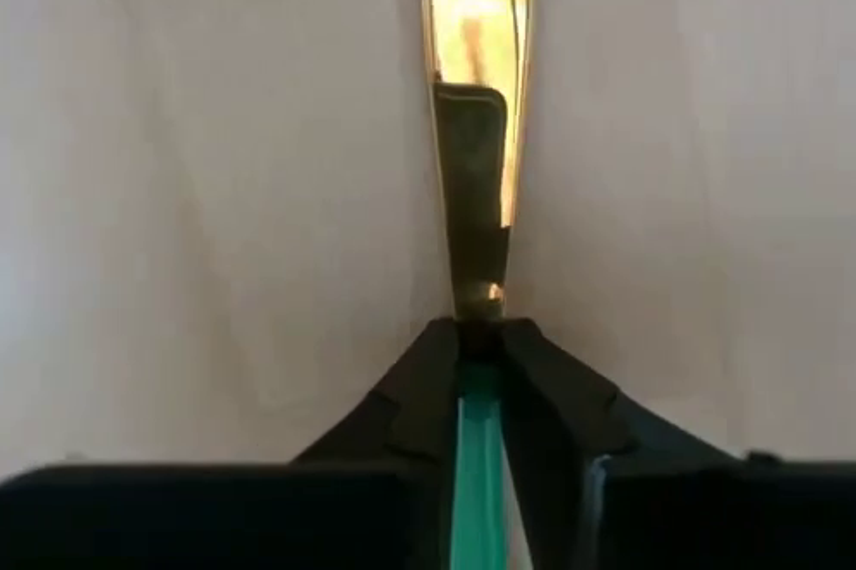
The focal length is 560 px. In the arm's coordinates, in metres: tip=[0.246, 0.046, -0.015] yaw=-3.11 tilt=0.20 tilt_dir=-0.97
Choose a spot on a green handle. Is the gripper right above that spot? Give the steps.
Green handle: at (476, 424)
Spot straight below the gripper: (474, 353)
Error right in the image: about 0.001 m
Error up in the image: about -0.008 m
Image right, in the arm's axes = (cos(yaw), sin(yaw)) = (cos(-3.11), sin(-3.11)) = (-1.000, -0.032)
Image up, in the arm's axes = (-sin(yaw), cos(yaw)) = (0.032, -1.000)
Move = error right * image right + error up * image up = 0.001 * (-1.000, -0.032) + (-0.008) * (0.032, -1.000) = (-0.001, 0.008) m
Goal = tip + move = (0.246, 0.046) + (-0.001, 0.008) = (0.245, 0.054) m
Length of the move = sqrt((-0.001)^2 + 0.008^2) = 0.008 m
Lined up (within 0.02 m)? 0.008 < 0.02, so yes
